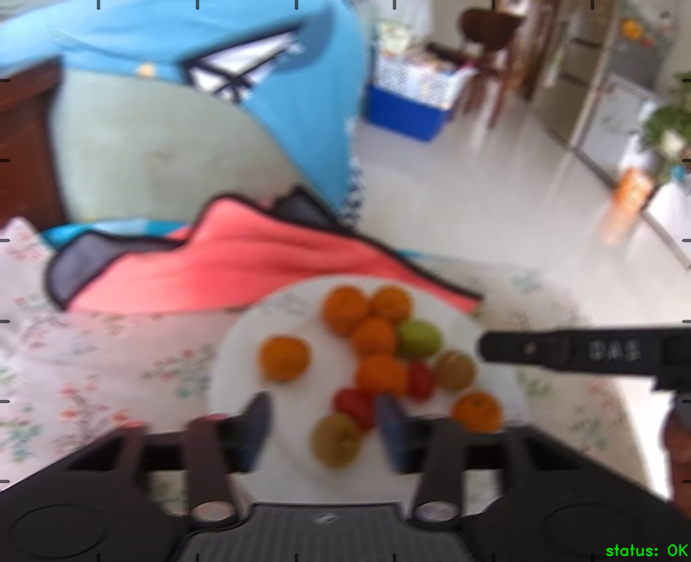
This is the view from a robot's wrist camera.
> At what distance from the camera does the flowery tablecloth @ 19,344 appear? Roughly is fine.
~21 centimetres.
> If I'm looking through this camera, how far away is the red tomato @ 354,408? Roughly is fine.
~21 centimetres.
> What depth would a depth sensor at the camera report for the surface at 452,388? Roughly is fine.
~23 centimetres.
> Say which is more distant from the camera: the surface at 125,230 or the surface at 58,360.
The surface at 125,230.
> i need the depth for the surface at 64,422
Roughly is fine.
~17 centimetres.
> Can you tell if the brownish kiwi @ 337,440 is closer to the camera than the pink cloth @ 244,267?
Yes.
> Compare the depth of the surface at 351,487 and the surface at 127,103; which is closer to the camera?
The surface at 351,487.
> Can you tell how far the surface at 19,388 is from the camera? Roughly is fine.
~18 centimetres.
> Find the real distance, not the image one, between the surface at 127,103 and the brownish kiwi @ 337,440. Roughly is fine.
~33 centimetres.
